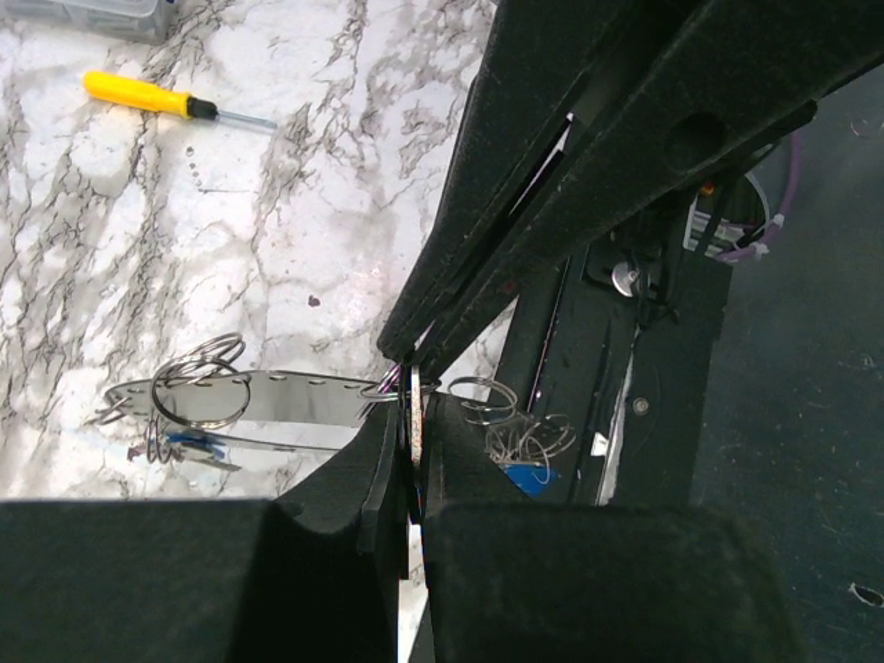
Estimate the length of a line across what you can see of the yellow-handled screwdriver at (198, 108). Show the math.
True span ≈ 14.3 cm
Endpoints: (83, 81), (276, 126)
Span in the image = √((276 - 83)² + (126 - 81)²) = 198 px
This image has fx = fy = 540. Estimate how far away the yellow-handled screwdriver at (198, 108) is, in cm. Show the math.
Distance from the camera = focal length × true span / span in the image = 540 × 14.3 / 198 = 39.0 cm
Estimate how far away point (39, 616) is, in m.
0.030
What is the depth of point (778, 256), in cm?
43.9
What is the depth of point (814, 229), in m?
0.450
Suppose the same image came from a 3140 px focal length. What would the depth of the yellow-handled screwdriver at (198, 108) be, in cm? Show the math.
Distance from the camera = focal length × true span / span in the image = 3140 × 14.3 / 198 = 226.8 cm
